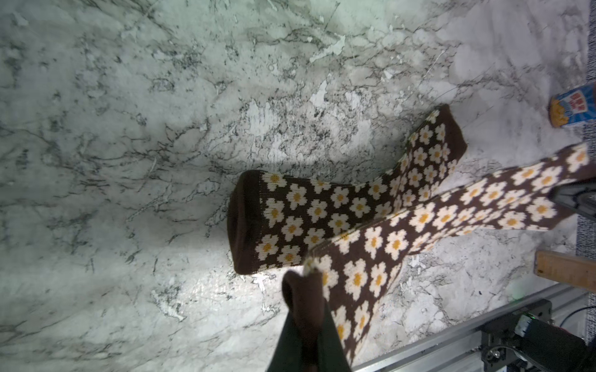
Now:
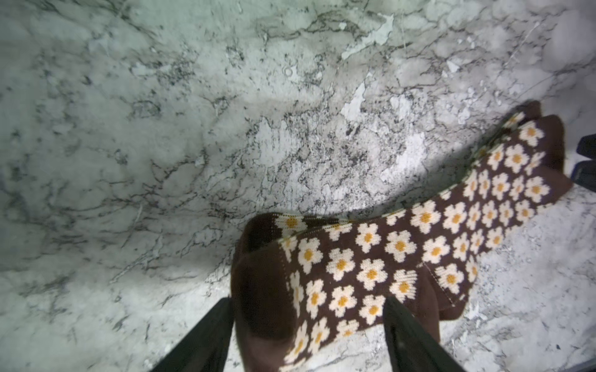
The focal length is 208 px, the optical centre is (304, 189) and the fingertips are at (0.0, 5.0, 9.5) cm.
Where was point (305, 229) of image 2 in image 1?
[285, 184]
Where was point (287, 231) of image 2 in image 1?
[271, 184]
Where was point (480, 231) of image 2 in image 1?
[409, 191]
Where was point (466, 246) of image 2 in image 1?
[400, 203]
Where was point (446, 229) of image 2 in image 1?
[391, 196]
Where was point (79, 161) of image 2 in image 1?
[107, 120]
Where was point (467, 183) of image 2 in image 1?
[401, 162]
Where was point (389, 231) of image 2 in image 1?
[354, 196]
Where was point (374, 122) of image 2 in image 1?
[334, 109]
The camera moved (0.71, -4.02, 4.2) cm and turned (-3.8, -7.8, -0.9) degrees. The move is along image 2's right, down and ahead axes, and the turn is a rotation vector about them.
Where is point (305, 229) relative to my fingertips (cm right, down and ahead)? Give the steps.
In image 1: (285, 184)
Lens distortion: small
Corrected for the turn = (285, 184) rotated by (3.8, 7.8, 0.9) degrees = (314, 170)
Parallax in y = 170 - 229 = -59 px
Pixels from centre = 170 - 189 = -19 px
Depth = (focal length * move down - pixels from centre * move ahead) / parallax = (208 * (-4.02) - (-19) * 4.2) / (-59) = (-836.16 - (-79.8)) / (-59) = -756.36 / (-59) = 12.8 cm
Right of the camera ~ 0.1 cm
Down from the camera ~ 2.3 cm
Offset = (right, down, depth) - fingertips = (0.1, 2.3, 12.8) - (0.0, 5.0, 9.5) = (0.1, -2.7, 3.3) cm
Would the fingertips close on that exact spot? no
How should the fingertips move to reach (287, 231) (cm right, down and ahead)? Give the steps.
In image 1: (271, 184)
Lens distortion: small
Corrected for the turn = (271, 184) rotated by (3.8, 7.8, 0.9) degrees = (300, 170)
Parallax in y = 170 - 231 = -61 px
Pixels from centre = 170 - 189 = -19 px
Depth = (focal length * move down - pixels from centre * move ahead) / parallax = (208 * (-4.02) - (-19) * 4.2) / (-61) = (-836.16 - (-79.8)) / (-61) = -756.36 / (-61) = 12.4 cm
Right of the camera ~ -1.0 cm
Down from the camera ~ 2.3 cm
Offset = (right, down, depth) - fingertips = (-1.0, 2.3, 12.4) - (0.0, 5.0, 9.5) = (-1.0, -2.7, 2.9) cm
Would the fingertips close on that exact spot? no
